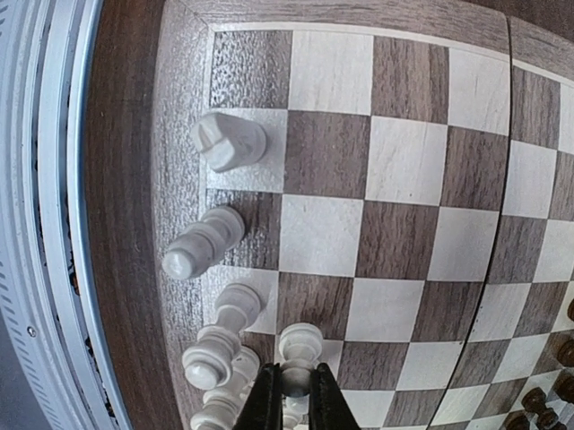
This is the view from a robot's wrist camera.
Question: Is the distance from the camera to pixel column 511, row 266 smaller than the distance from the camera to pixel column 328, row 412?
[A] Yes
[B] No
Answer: B

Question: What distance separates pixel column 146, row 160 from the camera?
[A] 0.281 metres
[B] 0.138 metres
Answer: B

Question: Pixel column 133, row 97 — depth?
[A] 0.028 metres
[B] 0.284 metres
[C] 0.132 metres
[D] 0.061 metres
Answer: C

